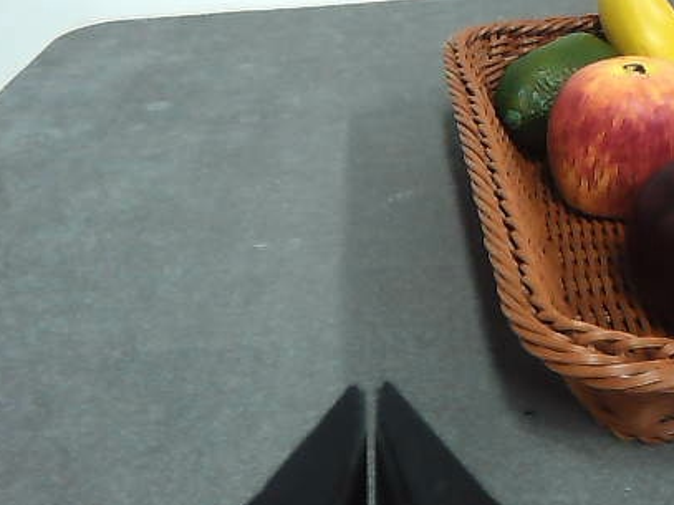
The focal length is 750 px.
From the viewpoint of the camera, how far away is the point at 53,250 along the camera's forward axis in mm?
390

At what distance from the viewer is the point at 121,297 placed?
1.154 ft

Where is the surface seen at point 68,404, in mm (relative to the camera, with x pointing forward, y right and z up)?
(297, -103, -58)

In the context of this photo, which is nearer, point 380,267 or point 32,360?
point 32,360

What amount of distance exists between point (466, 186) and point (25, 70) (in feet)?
1.369

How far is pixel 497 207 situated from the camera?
0.271 metres

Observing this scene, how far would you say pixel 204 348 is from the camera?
0.317m

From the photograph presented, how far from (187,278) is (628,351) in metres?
0.214

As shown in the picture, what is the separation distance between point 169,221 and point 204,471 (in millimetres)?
172

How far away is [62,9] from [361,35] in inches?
11.32

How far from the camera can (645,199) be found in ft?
0.922

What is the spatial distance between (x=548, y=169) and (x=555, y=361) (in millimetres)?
197

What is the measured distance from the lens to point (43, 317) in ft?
1.129

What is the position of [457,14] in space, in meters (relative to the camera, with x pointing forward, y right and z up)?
(0.656, 0.107, 0.212)

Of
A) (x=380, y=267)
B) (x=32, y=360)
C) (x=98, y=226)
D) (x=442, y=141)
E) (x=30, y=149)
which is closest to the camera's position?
(x=32, y=360)

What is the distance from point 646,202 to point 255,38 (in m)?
0.445

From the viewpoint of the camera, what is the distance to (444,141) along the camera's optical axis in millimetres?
450

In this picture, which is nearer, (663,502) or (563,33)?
(663,502)

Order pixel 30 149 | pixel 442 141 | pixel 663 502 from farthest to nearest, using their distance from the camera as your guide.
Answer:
1. pixel 30 149
2. pixel 442 141
3. pixel 663 502

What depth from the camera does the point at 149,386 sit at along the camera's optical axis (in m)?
0.301

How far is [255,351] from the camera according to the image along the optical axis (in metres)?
0.312

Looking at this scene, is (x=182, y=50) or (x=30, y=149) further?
(x=182, y=50)

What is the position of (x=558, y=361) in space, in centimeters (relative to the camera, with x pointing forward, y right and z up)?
(21.1, 6.3, -3.1)
